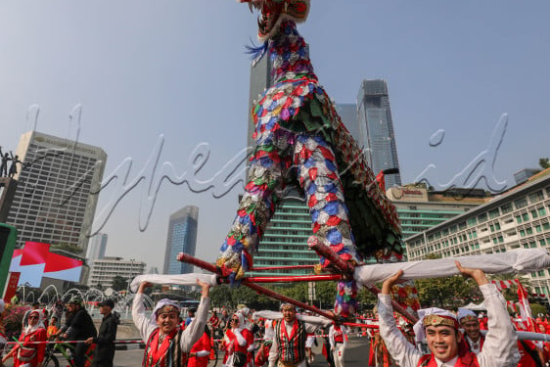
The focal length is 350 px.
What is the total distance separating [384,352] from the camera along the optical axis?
1048 cm

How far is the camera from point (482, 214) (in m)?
51.2

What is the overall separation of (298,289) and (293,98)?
42891 millimetres

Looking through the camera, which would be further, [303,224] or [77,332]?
[303,224]

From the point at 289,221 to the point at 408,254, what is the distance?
2421 cm

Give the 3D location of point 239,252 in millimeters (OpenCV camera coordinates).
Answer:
(-309, 592, 3023)

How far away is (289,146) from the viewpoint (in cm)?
364

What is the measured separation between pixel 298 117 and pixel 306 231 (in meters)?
68.2

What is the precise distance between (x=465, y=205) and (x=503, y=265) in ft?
283

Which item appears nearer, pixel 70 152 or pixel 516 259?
pixel 516 259

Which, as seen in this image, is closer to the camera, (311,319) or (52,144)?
(311,319)

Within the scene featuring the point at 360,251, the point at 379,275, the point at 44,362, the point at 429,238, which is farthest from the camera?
the point at 429,238

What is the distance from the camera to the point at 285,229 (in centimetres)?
6824

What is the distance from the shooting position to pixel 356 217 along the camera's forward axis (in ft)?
14.9

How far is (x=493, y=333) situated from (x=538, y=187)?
49.7 meters

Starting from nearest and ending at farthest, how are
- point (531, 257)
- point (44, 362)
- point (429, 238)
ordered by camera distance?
point (531, 257)
point (44, 362)
point (429, 238)

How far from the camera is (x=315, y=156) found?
136 inches

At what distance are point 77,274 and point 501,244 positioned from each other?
159 ft

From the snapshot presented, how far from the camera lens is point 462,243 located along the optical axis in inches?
2162

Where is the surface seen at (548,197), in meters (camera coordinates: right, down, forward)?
(31.31, 1.49, 41.19)

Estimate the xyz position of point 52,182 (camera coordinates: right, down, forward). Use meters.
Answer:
(-46.62, -0.29, 71.80)

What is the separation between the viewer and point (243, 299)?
49.4 m

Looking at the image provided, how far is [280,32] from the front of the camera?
434cm
